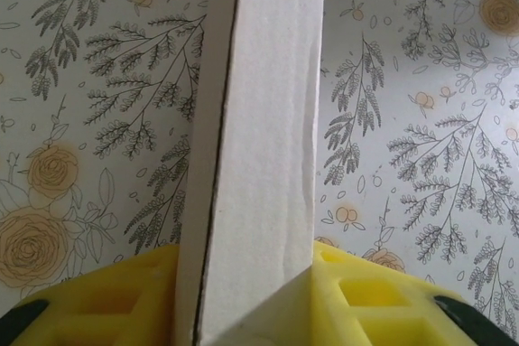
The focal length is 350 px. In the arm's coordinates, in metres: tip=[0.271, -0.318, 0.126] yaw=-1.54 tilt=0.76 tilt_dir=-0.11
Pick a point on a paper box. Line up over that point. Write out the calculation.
Paper box: pixel (257, 141)
Where the gripper would land: (240, 260)
Error right in the picture ≈ 0.001 m
Error up in the picture ≈ 0.027 m
Picture right, in the arm's axes = (cos(yaw), sin(yaw)) = (cos(-1.54), sin(-1.54)) = (0.031, -1.000)
Picture up, in the arm's axes = (-sin(yaw), cos(yaw)) = (1.000, 0.031)
Move = error right × picture right + error up × picture up = 0.001 × (0.031, -1.000) + 0.027 × (1.000, 0.031) = (0.027, 0.000) m
Goal = tip + move = (0.271, -0.318) + (0.027, 0.000) = (0.298, -0.318) m
Length of the move = √(0.027² + 0.000²) = 0.027 m
Lined up before the move (within 0.02 m)? 0.027 ≥ 0.02, so no
